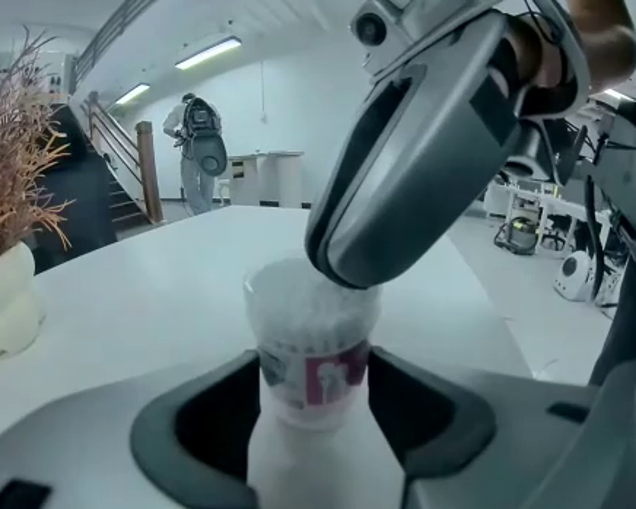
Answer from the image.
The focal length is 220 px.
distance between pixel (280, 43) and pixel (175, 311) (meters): 3.53
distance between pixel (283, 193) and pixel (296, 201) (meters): 0.19
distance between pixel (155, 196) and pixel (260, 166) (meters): 1.46
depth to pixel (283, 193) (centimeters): 260
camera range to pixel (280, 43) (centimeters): 220
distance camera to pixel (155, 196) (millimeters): 2329
